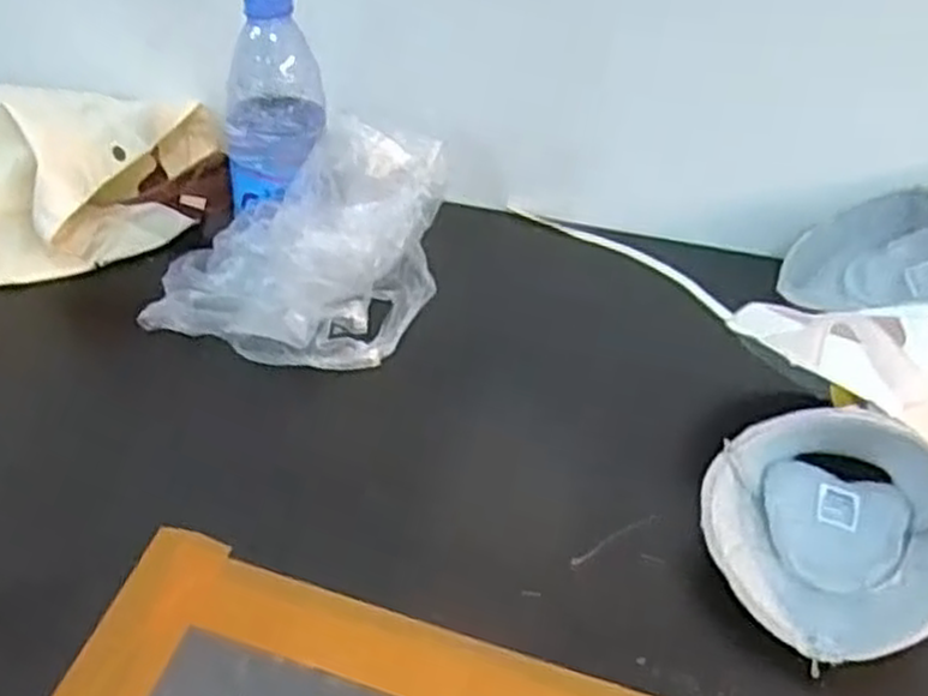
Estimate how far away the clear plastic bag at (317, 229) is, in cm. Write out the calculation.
Edge pixels: (162, 283), (436, 283)
Actual size ~ 17.2 cm
Size in the image = 436 - 162 = 274 px
Focal length ~ 910 px
Depth = focal length * actual size / size in the image = 910 * 17.2 / 274 = 57.1 cm
